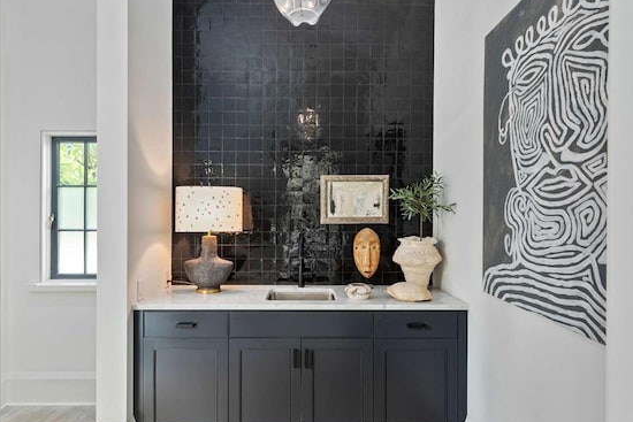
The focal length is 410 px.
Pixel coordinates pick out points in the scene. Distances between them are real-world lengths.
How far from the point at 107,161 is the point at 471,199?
2116 millimetres

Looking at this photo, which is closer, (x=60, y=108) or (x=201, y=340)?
(x=201, y=340)

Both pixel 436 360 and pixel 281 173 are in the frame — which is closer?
pixel 436 360

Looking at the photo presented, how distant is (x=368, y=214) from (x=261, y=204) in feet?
2.65

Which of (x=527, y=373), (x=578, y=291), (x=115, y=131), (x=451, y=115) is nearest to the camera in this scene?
(x=578, y=291)

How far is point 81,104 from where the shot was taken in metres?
3.11

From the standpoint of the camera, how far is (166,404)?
2.39m

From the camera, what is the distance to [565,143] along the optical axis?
1565 mm

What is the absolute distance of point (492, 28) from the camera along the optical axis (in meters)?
2.23

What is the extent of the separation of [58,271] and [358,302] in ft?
7.87

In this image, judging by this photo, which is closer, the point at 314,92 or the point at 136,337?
the point at 136,337

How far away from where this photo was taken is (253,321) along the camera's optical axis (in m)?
2.44

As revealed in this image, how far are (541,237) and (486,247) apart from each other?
0.50m

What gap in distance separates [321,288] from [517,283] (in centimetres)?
147

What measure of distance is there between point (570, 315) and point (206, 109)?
2.61m

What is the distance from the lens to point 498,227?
2048mm

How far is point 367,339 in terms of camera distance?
2462mm

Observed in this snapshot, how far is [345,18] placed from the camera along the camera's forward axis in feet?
10.4

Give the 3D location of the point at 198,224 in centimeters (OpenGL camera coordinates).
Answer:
(-75, -9, -261)

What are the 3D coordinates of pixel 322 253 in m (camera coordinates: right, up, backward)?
(0.05, -0.32, -3.14)

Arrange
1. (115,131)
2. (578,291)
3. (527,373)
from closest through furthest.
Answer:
(578,291) < (527,373) < (115,131)

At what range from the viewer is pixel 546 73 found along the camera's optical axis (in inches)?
66.7

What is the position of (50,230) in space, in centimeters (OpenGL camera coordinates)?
(-207, -15, -316)
